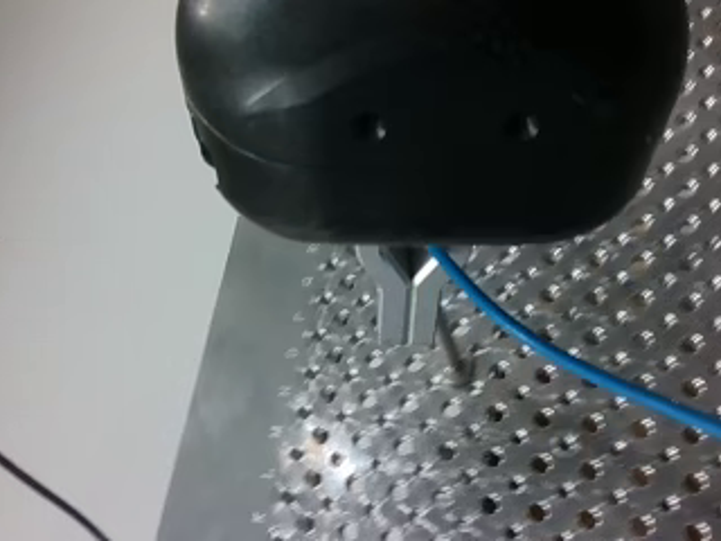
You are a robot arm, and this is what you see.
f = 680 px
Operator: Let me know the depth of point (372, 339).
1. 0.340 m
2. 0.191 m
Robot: 1
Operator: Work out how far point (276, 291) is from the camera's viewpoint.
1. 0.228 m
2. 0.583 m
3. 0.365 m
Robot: 3
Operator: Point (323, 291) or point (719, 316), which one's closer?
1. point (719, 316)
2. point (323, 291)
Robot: 1
